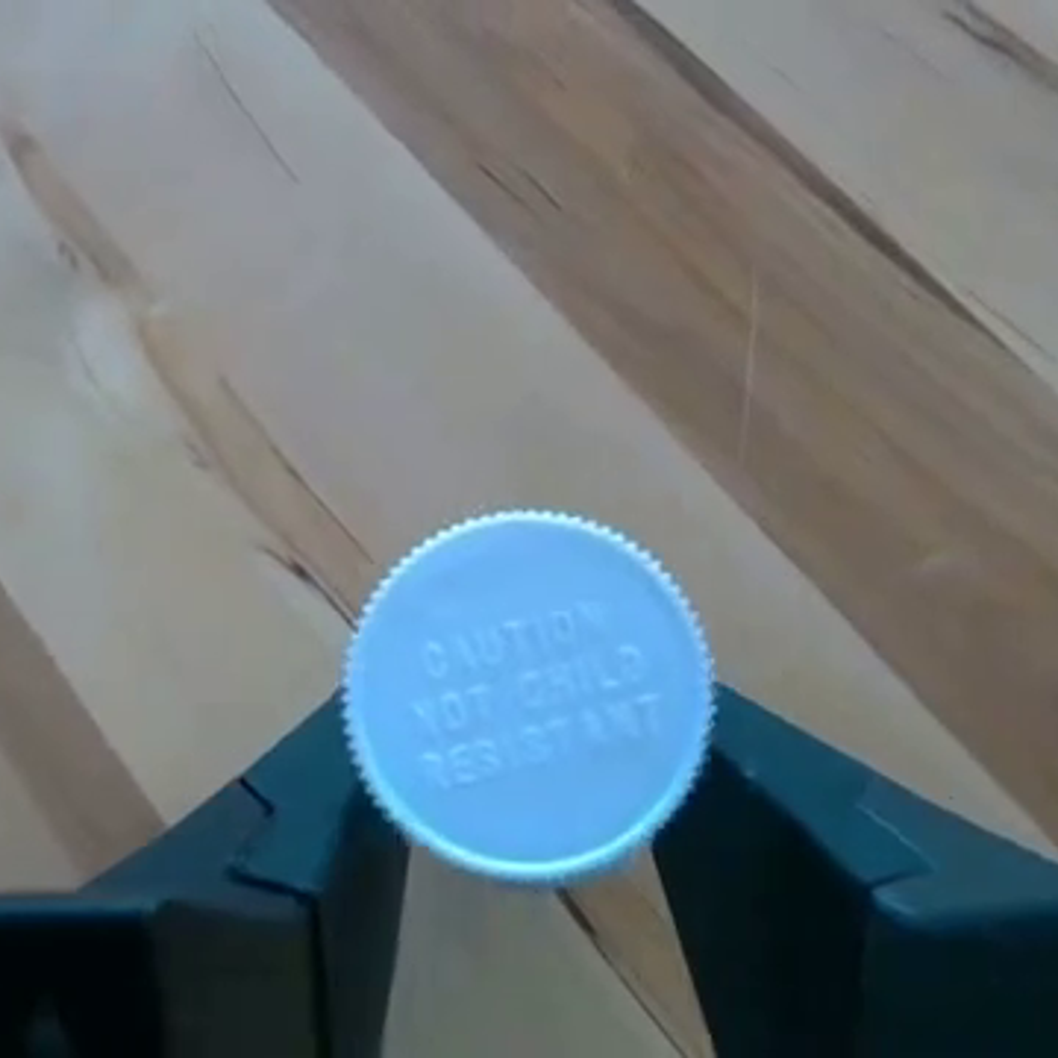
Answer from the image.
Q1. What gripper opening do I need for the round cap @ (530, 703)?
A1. Somewhere near 2.6 cm.

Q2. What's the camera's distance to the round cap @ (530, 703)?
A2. Roughly 6.8 cm from the viewpoint.

